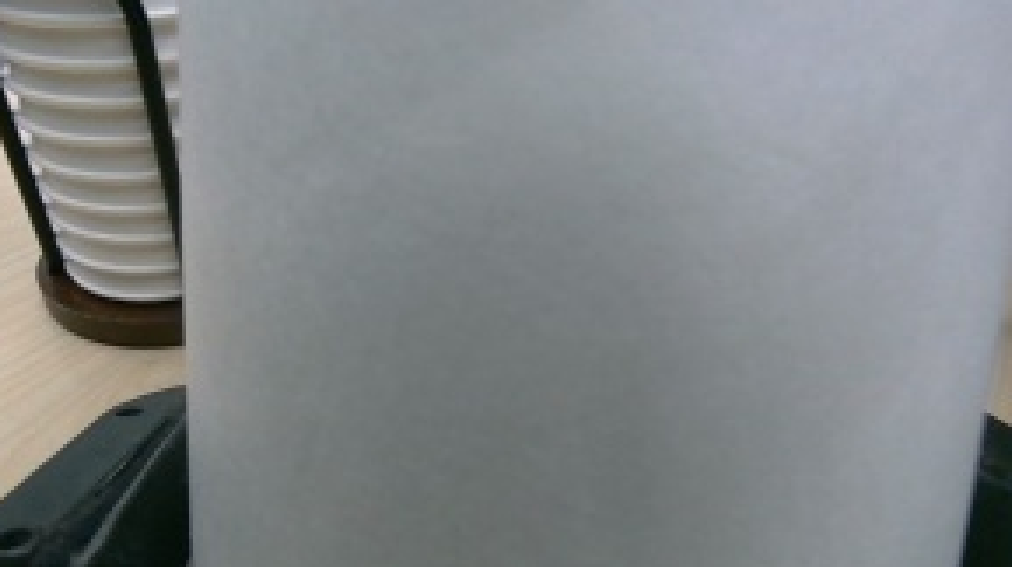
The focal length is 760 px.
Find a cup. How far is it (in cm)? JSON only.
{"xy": [586, 365], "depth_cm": 4.9}
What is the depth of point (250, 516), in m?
0.06
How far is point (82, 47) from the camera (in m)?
0.22
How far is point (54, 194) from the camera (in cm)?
26.0
